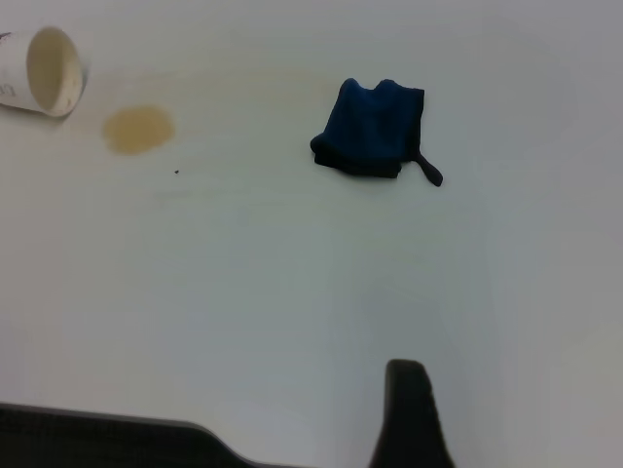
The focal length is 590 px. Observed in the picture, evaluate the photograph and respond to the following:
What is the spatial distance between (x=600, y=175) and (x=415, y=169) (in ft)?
0.593

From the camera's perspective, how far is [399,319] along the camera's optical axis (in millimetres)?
510

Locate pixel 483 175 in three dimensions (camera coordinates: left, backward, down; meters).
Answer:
(-0.176, -0.592, -0.064)

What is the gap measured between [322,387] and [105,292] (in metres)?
0.209

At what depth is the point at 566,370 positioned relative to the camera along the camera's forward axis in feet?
1.595

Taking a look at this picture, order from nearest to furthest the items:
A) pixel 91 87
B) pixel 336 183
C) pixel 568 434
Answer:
pixel 568 434, pixel 336 183, pixel 91 87

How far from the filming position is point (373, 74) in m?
0.667

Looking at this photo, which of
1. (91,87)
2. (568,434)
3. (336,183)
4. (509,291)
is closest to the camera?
(568,434)

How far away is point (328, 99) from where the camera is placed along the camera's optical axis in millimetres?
647

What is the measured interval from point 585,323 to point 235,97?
41.3 cm

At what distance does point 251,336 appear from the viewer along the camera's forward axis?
50.2cm

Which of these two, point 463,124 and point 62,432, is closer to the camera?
point 62,432

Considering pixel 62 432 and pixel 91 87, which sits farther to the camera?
pixel 91 87

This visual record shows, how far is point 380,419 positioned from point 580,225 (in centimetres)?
26.8

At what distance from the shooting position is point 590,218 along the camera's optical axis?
0.563 metres

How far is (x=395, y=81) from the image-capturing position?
66.1 cm

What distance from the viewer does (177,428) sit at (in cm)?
46.2

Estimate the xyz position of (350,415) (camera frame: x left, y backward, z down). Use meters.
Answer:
(-0.035, -0.467, 0.139)

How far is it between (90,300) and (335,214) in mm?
235

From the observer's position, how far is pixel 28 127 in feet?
2.062

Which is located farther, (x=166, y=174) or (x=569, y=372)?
(x=166, y=174)

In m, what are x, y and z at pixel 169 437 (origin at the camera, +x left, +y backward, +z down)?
(0.105, -0.458, 0.152)

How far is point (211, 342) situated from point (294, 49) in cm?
36.7
